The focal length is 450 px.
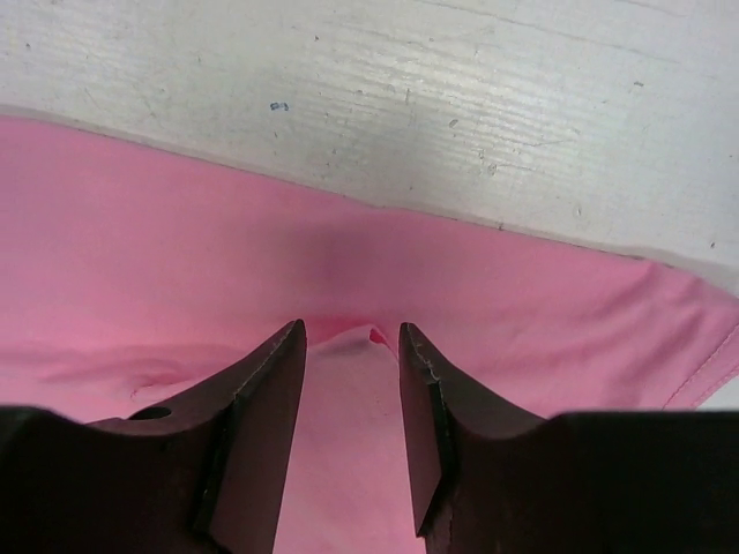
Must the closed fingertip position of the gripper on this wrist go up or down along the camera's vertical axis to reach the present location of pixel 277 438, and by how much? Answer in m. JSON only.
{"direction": "down", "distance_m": 0.021}

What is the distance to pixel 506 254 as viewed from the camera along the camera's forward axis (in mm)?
179

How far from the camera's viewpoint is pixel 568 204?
0.172m

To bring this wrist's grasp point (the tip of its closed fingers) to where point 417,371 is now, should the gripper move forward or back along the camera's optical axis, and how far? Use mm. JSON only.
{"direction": "back", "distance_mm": 46}

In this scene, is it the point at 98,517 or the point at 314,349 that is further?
the point at 314,349

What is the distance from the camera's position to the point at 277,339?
127 millimetres

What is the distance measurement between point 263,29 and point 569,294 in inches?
6.05

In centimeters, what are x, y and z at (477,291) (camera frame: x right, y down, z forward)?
(4.4, 0.3, 18.4)

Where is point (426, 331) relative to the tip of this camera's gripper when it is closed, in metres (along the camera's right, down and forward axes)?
(0.030, 0.004, 0.041)

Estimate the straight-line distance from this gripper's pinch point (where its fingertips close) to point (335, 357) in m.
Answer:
0.045

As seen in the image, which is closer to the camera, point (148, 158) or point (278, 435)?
point (278, 435)

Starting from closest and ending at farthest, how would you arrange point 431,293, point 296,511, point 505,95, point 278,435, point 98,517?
point 98,517, point 278,435, point 505,95, point 431,293, point 296,511

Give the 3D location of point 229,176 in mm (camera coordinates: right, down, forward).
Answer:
(-55, -42, 176)

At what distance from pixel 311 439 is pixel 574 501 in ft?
0.602

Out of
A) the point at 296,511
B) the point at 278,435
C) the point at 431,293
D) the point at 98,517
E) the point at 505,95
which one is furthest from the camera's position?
the point at 296,511

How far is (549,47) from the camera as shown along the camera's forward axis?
0.513 feet

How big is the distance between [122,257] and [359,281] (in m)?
0.101

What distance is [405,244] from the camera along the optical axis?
18.0 cm

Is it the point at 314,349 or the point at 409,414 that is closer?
the point at 409,414

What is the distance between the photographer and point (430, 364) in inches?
4.20

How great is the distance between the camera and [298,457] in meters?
0.208

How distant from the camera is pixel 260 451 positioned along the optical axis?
3.59 inches

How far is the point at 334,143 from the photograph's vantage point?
0.171 metres

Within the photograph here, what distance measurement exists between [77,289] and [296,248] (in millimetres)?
99

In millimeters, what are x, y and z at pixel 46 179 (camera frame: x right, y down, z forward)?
(-131, -42, 181)

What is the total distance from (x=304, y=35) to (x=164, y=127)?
0.064 metres

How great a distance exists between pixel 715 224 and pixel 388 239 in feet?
0.409
